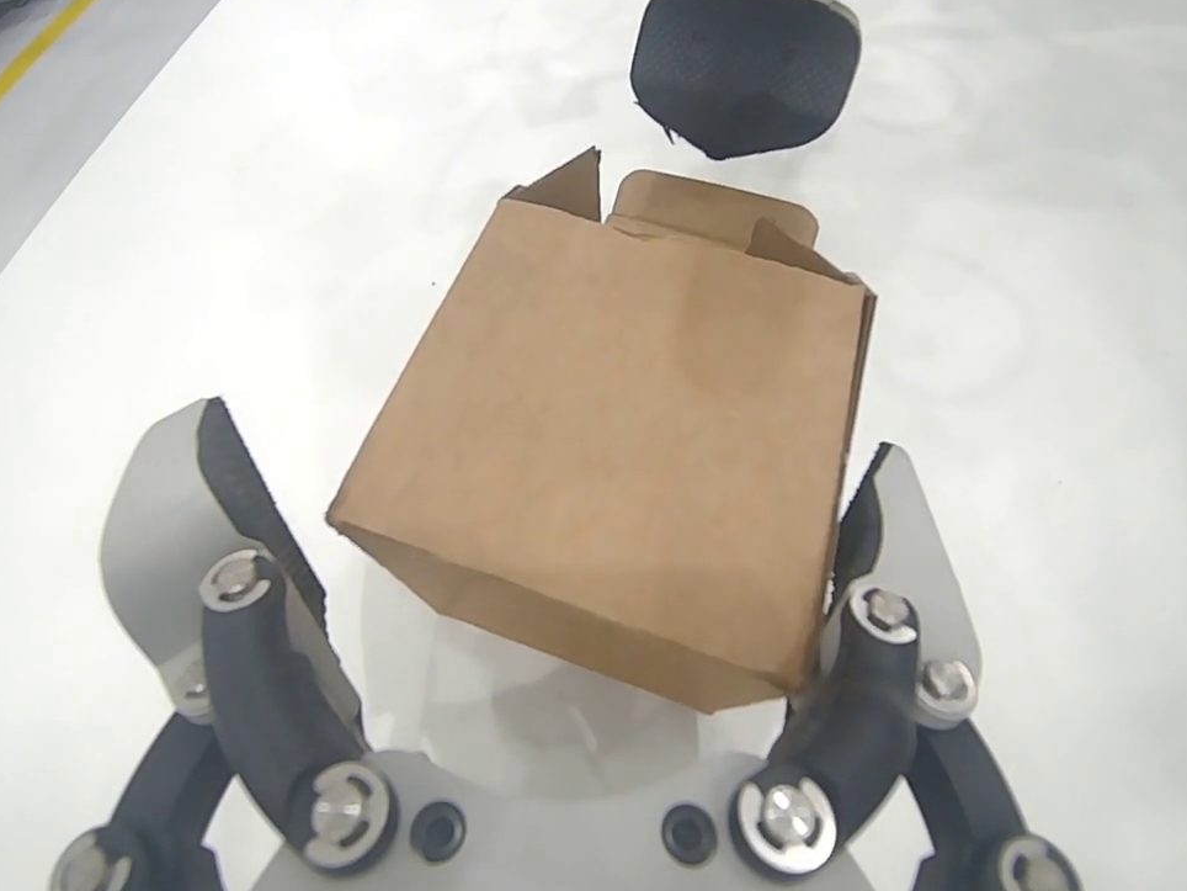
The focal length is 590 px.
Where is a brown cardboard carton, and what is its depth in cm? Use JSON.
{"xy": [613, 450], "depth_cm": 9.9}
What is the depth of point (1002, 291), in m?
0.217
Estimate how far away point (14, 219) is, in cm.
121.0
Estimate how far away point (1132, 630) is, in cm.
15.7
